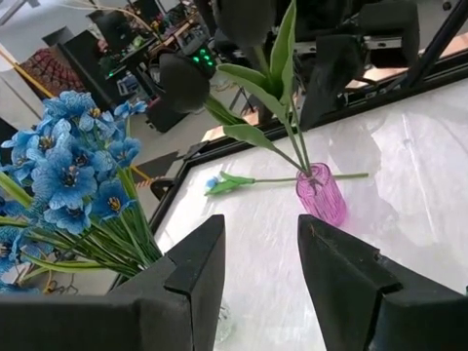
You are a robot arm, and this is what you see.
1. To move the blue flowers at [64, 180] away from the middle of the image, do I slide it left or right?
left
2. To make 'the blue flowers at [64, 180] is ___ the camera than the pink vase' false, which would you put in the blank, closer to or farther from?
farther from
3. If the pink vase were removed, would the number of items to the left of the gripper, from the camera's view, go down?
no
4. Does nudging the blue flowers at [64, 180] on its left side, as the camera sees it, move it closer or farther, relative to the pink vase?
closer
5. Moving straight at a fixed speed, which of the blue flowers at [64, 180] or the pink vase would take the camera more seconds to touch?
the pink vase
